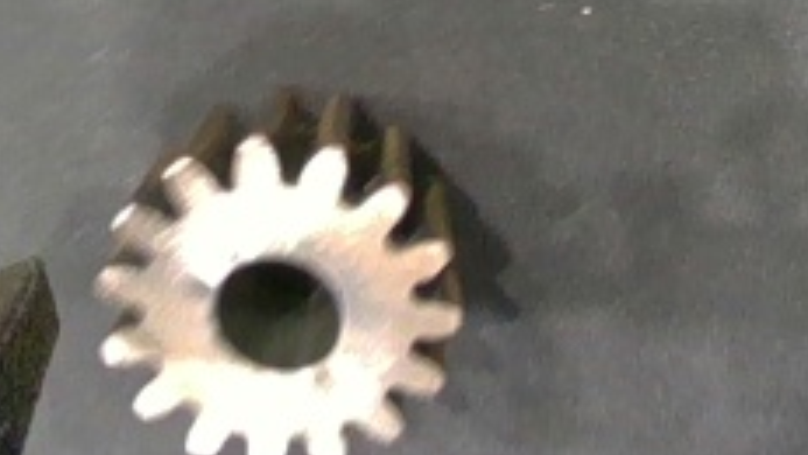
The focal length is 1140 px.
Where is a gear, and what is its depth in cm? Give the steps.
Position in the image: (274, 278)
Edge pixels: (111, 303), (448, 268)
Span in the image = sqrt((448 - 111)**2 + (303 - 268)**2) = 339 px
Actual span ~ 4.0 cm
Depth = focal length * actual span / span in the image = 1140 * 4.0 / 339 = 13.5 cm
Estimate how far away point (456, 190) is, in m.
0.15
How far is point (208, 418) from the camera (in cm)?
14.0
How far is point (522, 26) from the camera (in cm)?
14.3
